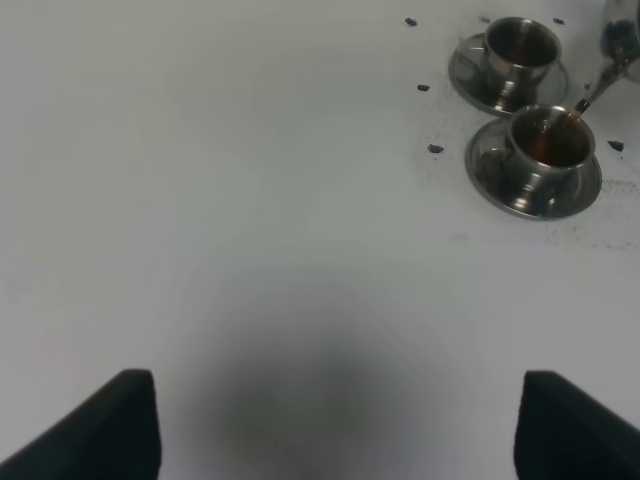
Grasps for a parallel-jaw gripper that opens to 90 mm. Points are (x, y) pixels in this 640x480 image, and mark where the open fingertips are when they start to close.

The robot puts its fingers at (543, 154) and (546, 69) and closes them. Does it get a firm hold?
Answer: No

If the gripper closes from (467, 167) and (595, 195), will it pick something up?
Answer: Yes

